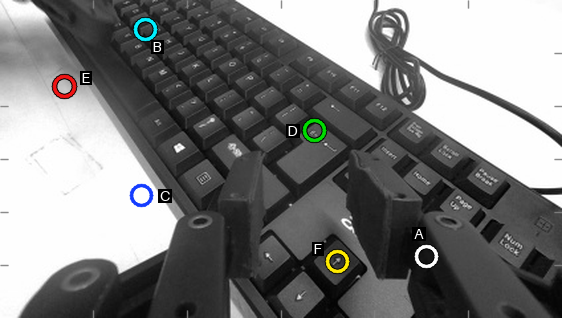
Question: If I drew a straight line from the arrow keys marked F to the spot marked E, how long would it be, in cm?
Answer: ~22.1 cm

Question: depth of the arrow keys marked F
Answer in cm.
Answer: ~11.4 cm

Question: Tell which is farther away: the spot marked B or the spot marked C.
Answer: The spot marked B

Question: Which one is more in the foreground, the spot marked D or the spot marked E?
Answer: The spot marked D

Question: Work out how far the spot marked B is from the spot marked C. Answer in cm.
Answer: ~13.1 cm

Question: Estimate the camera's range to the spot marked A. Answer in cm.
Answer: ~6.4 cm

